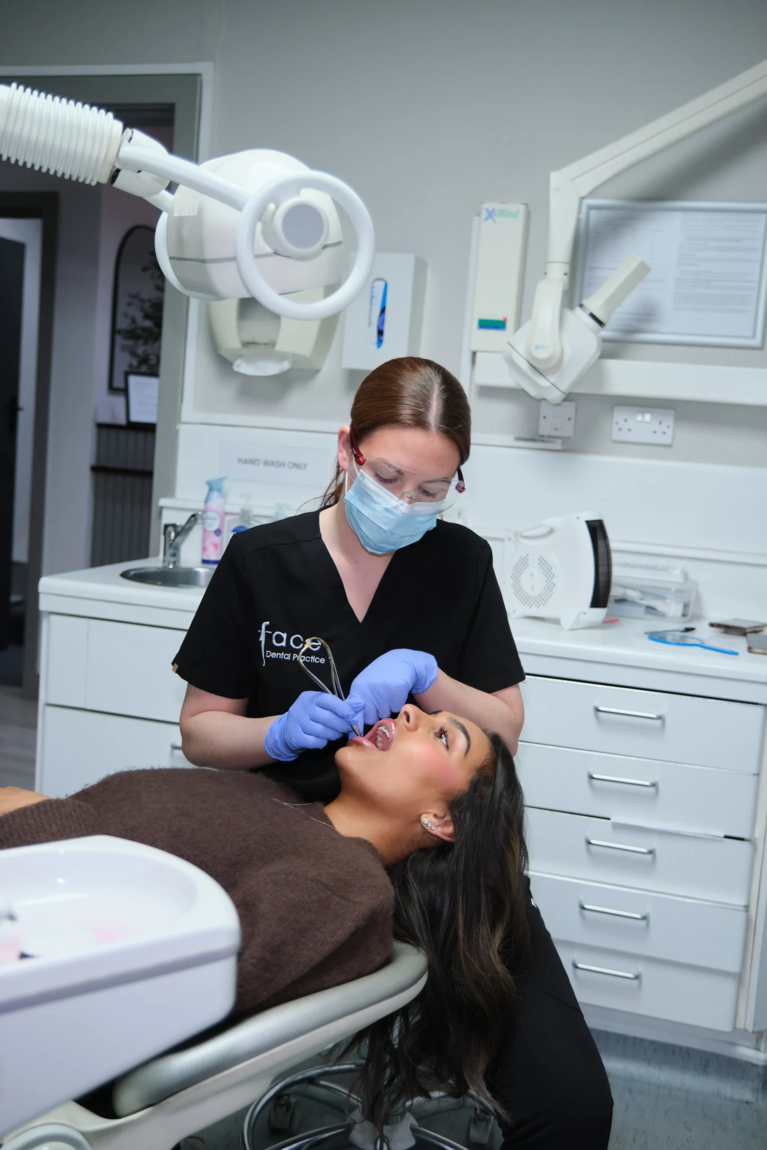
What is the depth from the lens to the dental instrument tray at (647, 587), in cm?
278.0
